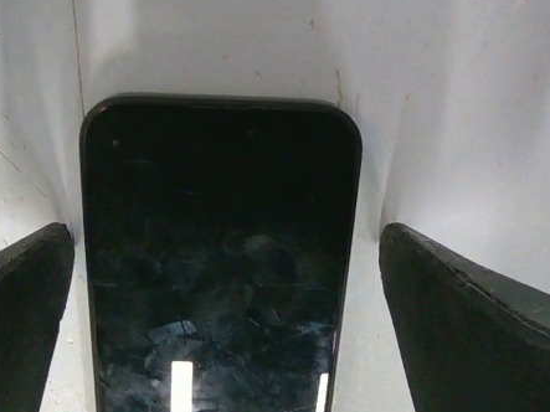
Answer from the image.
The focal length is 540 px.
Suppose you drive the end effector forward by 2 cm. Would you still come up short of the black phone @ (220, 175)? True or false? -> false
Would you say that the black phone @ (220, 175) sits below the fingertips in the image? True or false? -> false
